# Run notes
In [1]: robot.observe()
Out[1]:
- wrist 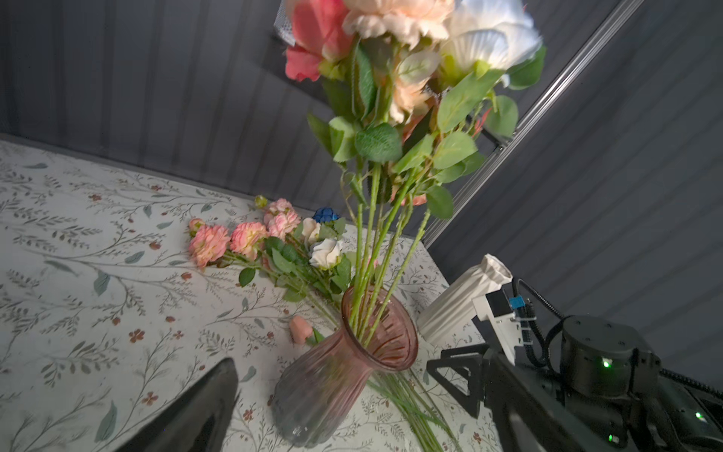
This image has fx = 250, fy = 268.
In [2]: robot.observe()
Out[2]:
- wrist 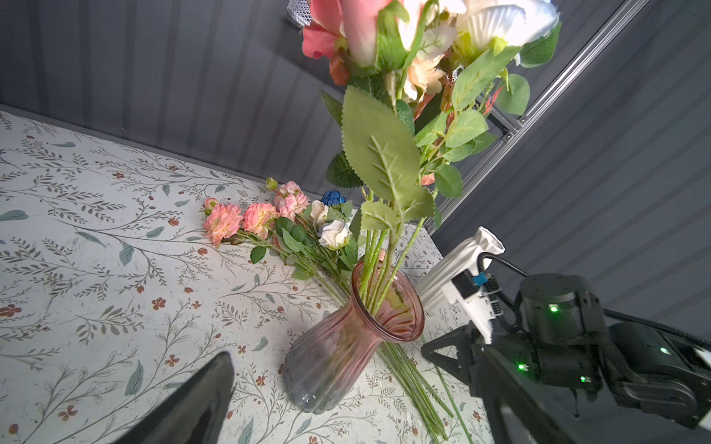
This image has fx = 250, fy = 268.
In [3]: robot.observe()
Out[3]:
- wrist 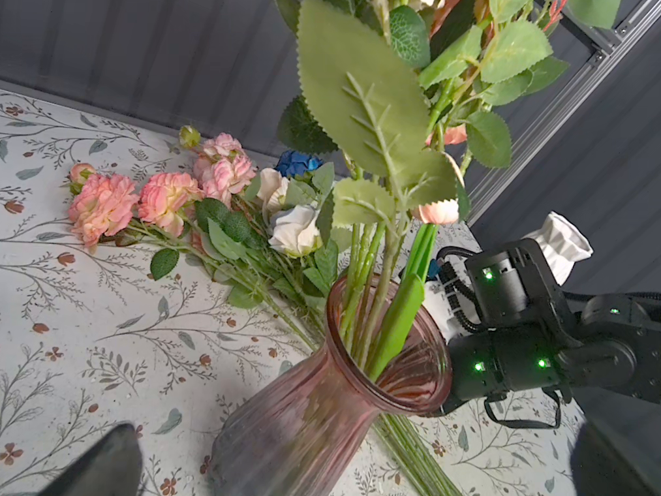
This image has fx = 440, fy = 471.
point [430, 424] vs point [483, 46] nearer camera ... point [483, 46]
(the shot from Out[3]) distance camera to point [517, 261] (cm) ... 39.3
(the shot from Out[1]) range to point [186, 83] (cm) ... 48.3
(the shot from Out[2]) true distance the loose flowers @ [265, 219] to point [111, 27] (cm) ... 39.1
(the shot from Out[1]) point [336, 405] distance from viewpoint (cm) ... 29.3
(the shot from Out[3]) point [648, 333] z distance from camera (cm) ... 33.8
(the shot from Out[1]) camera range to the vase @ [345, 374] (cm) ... 27.6
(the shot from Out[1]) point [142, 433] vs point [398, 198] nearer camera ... point [142, 433]
